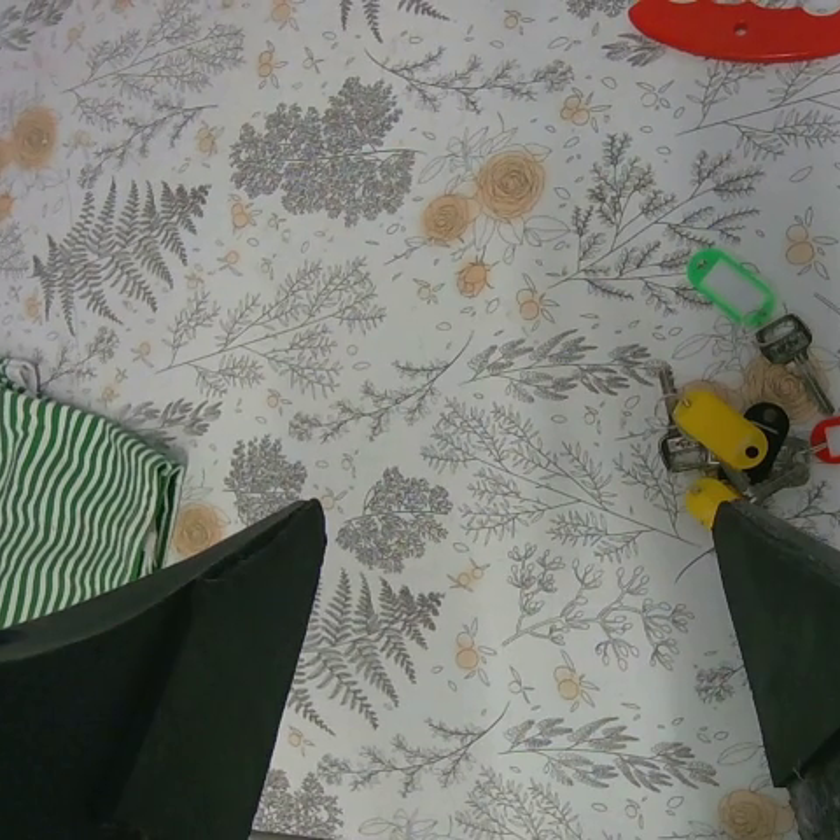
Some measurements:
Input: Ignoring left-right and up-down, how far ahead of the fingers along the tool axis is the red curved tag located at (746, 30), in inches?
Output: Close to 11.5in.
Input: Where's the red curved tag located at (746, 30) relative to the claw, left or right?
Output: For the red curved tag located at (746, 30), it's right.
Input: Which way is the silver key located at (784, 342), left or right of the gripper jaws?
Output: That's right.
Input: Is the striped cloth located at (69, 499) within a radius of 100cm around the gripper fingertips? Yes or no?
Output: Yes
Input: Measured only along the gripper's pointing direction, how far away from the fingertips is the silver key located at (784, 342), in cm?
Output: 16.4cm from the fingertips.
